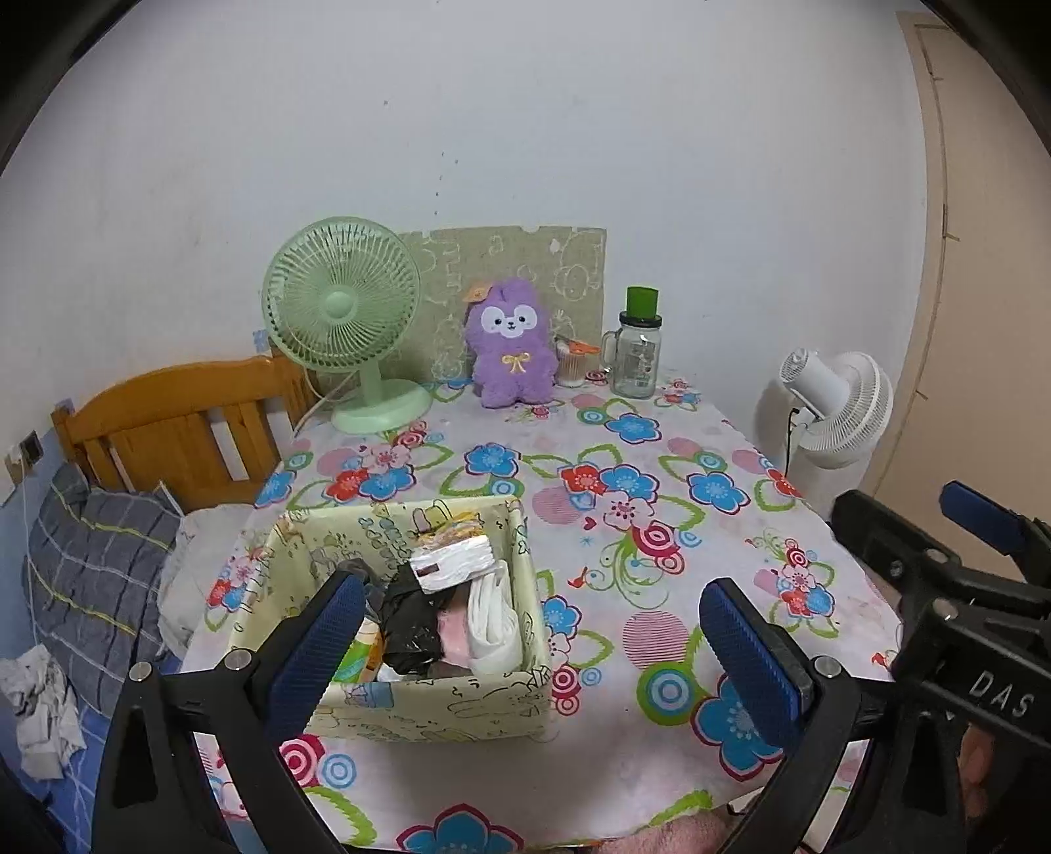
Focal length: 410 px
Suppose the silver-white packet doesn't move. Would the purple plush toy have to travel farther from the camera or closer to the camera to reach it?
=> Closer
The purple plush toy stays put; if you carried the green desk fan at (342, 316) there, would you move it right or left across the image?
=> Right
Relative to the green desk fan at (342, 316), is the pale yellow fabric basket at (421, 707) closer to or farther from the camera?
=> Closer
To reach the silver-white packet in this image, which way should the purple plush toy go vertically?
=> Down
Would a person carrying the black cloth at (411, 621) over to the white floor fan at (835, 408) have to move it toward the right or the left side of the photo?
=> Right
